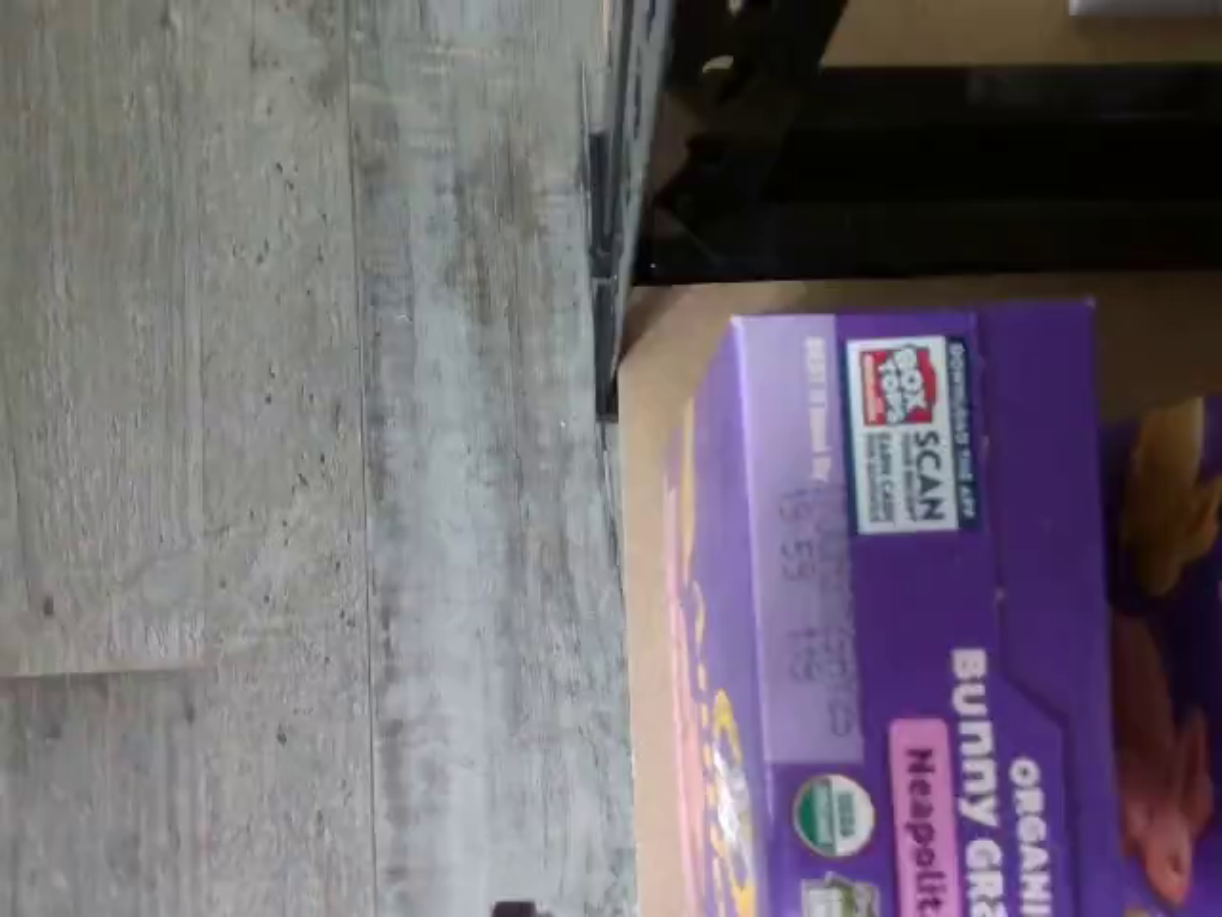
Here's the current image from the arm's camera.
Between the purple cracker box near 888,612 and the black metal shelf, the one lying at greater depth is the black metal shelf.
